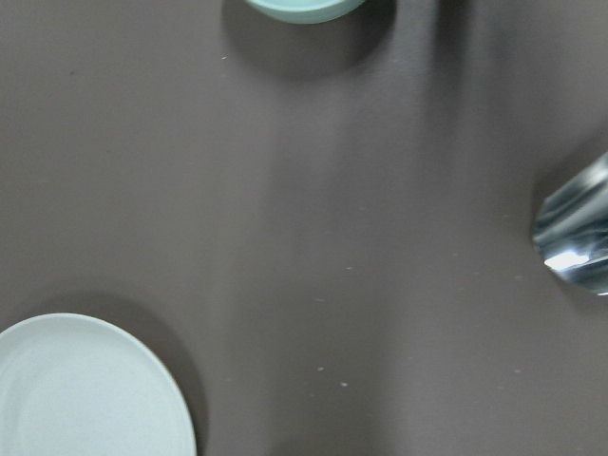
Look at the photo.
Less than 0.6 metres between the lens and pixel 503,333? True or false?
true
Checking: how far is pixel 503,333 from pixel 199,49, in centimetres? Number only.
31
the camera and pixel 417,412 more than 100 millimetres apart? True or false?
true
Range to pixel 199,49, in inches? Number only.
14
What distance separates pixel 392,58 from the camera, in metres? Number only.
0.32
